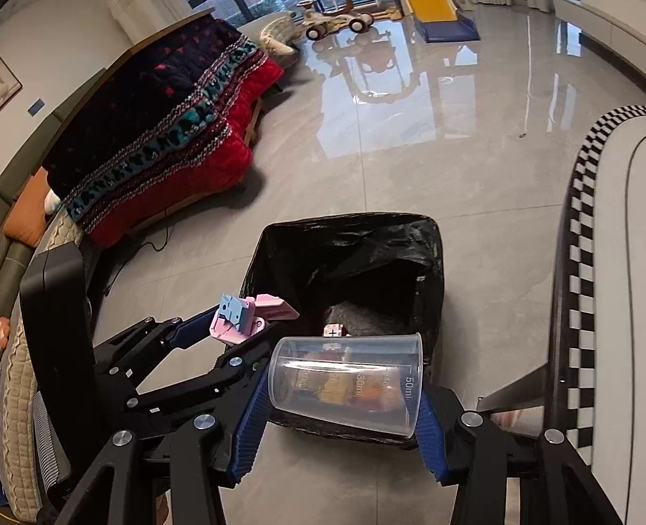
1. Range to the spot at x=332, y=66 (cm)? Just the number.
143.4
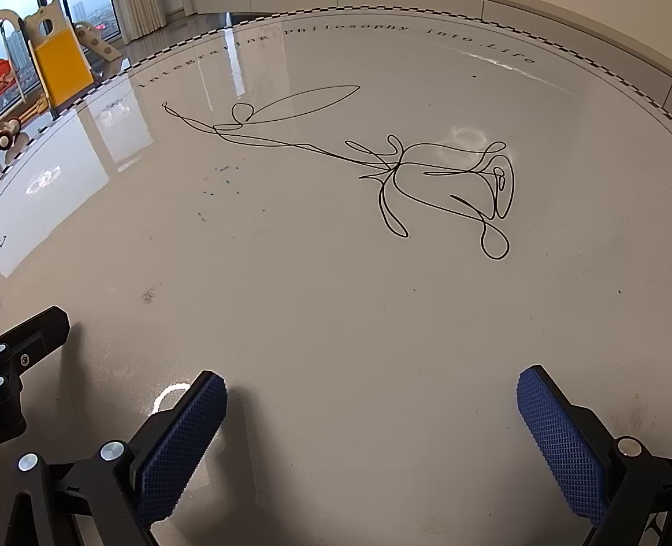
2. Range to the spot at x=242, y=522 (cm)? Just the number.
8.6
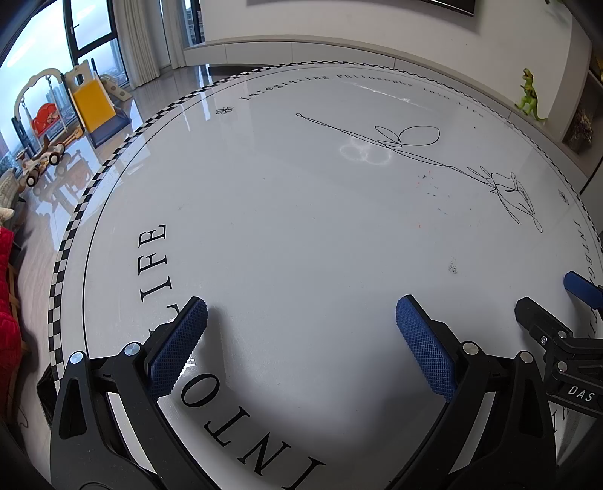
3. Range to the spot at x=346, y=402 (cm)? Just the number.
9.0
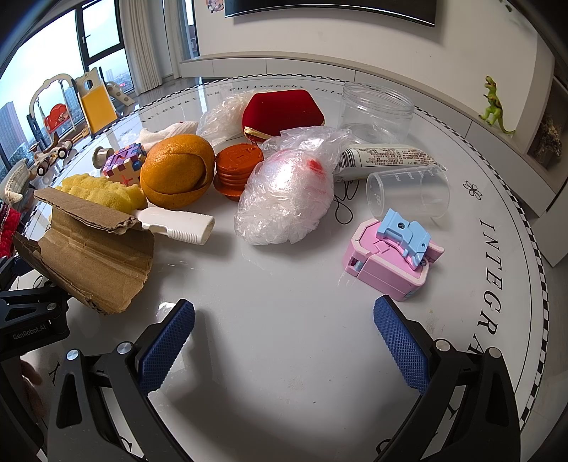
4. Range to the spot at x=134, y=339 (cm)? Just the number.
9.5
